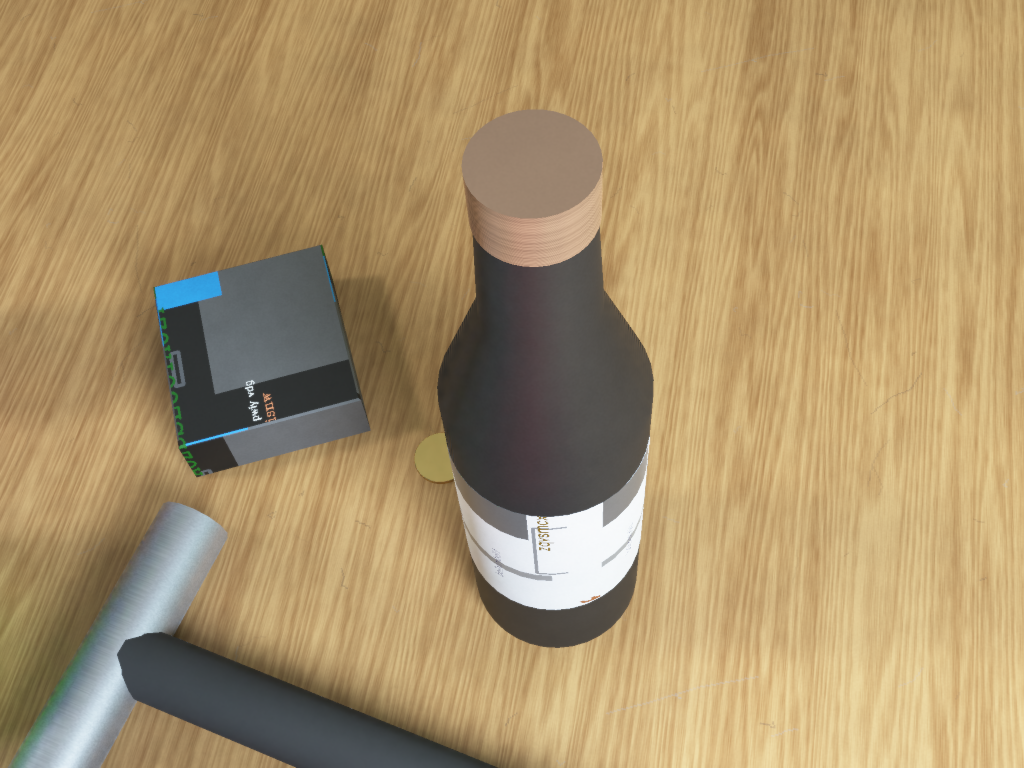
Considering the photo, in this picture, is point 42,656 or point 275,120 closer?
point 42,656

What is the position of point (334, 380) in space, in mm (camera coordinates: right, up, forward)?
(-68, 1, 478)

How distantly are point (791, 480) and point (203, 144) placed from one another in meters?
0.309

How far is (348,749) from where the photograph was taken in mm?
407

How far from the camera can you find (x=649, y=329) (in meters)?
0.513

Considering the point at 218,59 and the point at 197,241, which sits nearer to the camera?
the point at 197,241

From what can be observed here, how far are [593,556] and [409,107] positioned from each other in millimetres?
282

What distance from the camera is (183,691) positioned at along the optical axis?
1.382 feet

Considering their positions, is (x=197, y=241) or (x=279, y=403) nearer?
(x=279, y=403)

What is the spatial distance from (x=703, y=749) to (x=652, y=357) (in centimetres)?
15.9

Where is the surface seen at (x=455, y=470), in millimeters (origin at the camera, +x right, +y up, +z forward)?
(-16, -25, 361)

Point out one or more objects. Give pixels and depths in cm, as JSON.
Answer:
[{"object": "box", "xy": [258, 361], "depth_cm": 48.4}]

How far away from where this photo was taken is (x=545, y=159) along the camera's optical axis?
26.3 centimetres

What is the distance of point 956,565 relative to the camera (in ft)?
1.492

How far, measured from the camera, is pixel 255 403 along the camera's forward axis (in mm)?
475

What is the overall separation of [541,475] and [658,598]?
0.146m

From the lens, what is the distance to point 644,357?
0.338 meters

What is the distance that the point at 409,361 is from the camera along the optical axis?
512mm
